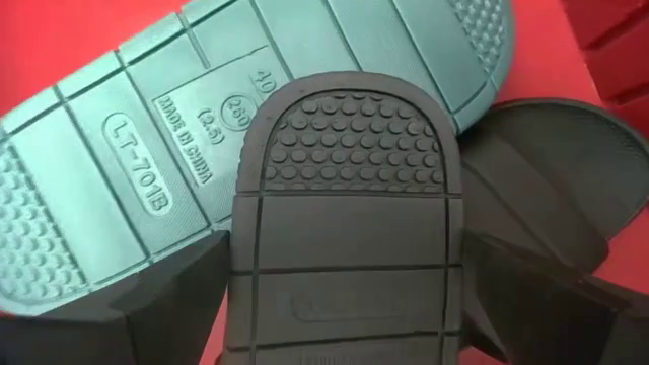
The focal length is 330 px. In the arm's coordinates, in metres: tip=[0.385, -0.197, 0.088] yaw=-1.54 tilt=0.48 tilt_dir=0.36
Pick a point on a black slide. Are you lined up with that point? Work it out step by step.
Black slide: pixel (345, 233)
Going straight down, the gripper lands at: (353, 240)
Offset right in the picture: about -0.003 m
Offset up in the picture: about 0.003 m
Picture right, in the arm's axes = (cos(yaw), sin(yaw)) = (cos(-1.54), sin(-1.54)) = (0.031, -1.000)
Picture up, in the arm's axes = (-sin(yaw), cos(yaw)) = (1.000, 0.031)
Move = offset right * picture right + offset up * picture up = -0.003 * (0.031, -1.000) + 0.003 * (1.000, 0.031) = (0.003, 0.003) m
Target = tip + move = (0.385, -0.197) + (0.003, 0.003) = (0.388, -0.194) m
Length of the move = sqrt(0.003^2 + 0.003^2) = 0.004 m
Lined up (within 0.02 m)? 0.004 < 0.02, so yes
